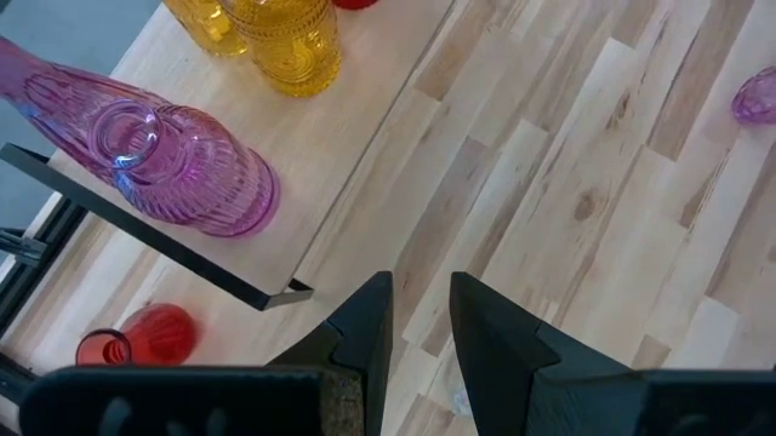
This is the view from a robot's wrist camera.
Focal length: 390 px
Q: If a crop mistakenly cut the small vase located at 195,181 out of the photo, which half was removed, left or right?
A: Left
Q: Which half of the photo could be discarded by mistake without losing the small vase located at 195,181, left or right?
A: Right
